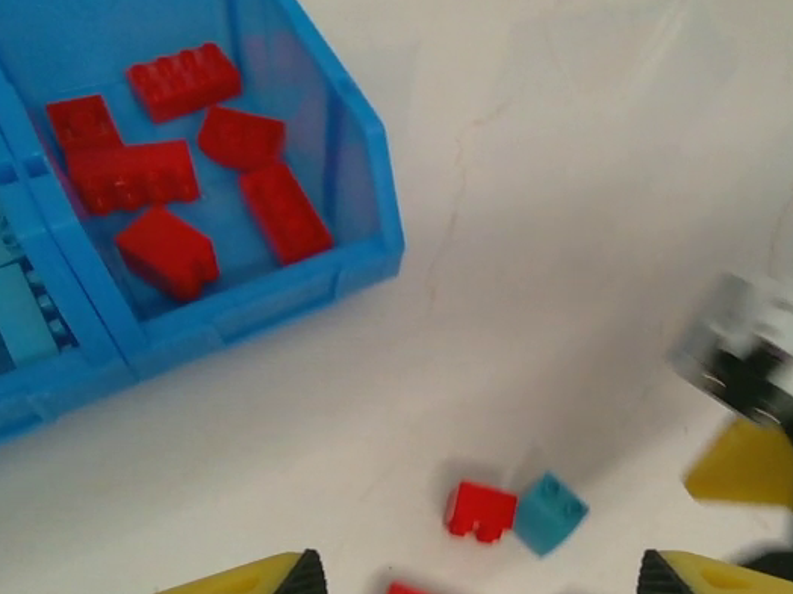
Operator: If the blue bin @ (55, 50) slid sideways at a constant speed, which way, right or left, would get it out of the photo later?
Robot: right
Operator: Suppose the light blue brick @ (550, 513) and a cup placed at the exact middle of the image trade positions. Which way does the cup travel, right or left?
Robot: right
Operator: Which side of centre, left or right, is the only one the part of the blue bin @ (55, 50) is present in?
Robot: left
